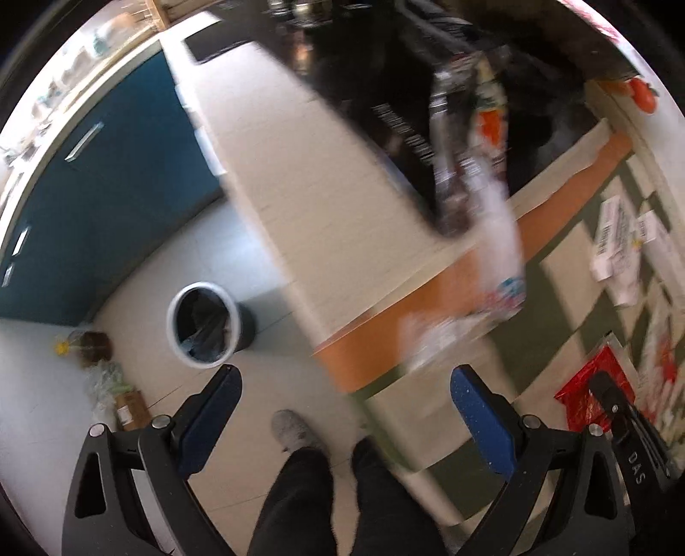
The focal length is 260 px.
Roughly how much farther back than the surface at (x=401, y=195) is the bin at (x=204, y=325)? In cm, please. Roughly is fine. Say it as you would aloud.
Answer:
sixty-one centimetres
How far is the surface at (x=137, y=417) from me, looking through this camera? In cm, please. Roughly is fine. Say it as you would aloud.
Answer:
seventy-nine centimetres
So how far is the surface at (x=261, y=79) from the bin at (x=204, y=325)? In cm, please. Roughly is fine. Say it as you would aloud.
Answer:
seventy-seven centimetres
What's the distance to the surface at (x=261, y=79) from the camera position? In cm, please. Roughly is fine. Say it as you would aloud.
Answer:
nineteen centimetres
I wonder if the surface at (x=164, y=340) is further away from the camera than the surface at (x=375, y=406).
Answer:
yes
What is the Euclidean distance between the surface at (x=296, y=211) and the surface at (x=137, y=417)? In cm, please. Roughly is fine. Say it as you would aloud.
Answer:
one hundred twenty-five centimetres
